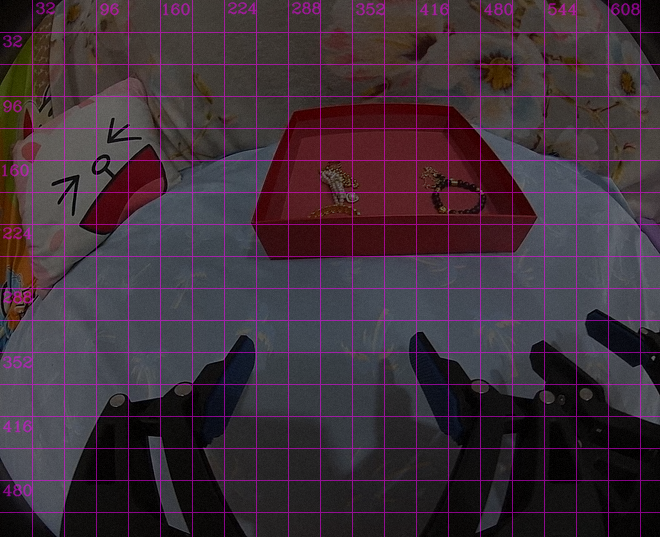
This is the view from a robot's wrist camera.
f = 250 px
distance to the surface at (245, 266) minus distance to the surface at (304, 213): -1.4 inches
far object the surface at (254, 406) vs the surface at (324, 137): the surface at (324, 137)
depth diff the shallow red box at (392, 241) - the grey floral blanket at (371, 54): -2.6 inches
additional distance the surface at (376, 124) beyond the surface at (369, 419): 8.5 inches
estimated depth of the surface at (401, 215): 6.8 inches
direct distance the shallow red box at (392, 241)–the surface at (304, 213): 4.0 inches
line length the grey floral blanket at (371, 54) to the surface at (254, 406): 16.5 inches
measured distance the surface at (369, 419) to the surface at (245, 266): 6.5 inches
